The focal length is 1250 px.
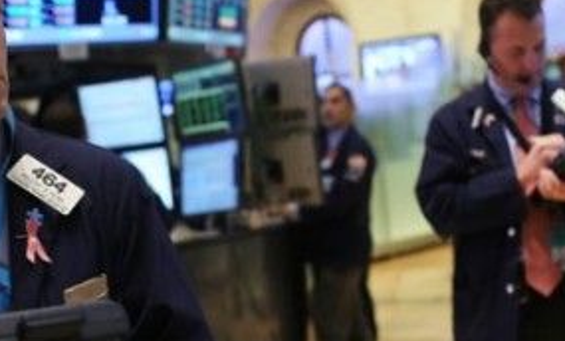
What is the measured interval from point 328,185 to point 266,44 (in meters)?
13.5

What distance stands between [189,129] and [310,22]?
13.0m

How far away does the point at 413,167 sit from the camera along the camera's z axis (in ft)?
41.6

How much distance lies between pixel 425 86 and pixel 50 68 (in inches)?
251

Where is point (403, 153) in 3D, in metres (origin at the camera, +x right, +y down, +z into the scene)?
(1.22, -0.17, 12.82)

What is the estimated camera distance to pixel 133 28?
21.3ft

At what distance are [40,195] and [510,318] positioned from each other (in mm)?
1914

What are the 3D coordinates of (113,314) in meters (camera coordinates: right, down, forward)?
(-0.16, 0.14, 1.18)

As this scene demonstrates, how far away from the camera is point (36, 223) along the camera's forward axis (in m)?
1.42

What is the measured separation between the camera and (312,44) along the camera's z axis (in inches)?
781

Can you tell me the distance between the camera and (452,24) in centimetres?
1725

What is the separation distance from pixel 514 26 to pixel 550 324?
2.44 feet

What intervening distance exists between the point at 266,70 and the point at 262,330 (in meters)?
1.67

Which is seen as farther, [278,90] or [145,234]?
[278,90]

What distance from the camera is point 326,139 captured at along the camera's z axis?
705 cm

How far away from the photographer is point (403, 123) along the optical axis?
12.8 m

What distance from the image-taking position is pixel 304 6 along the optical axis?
64.3ft

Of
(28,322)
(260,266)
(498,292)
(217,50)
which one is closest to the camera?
(28,322)

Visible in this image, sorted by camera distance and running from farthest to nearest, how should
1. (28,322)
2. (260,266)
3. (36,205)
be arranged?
(260,266)
(36,205)
(28,322)

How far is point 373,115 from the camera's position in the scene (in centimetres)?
1288

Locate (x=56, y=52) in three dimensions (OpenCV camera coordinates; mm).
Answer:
(-1138, -594, 6264)

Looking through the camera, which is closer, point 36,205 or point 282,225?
point 36,205

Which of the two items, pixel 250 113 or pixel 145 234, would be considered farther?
pixel 250 113
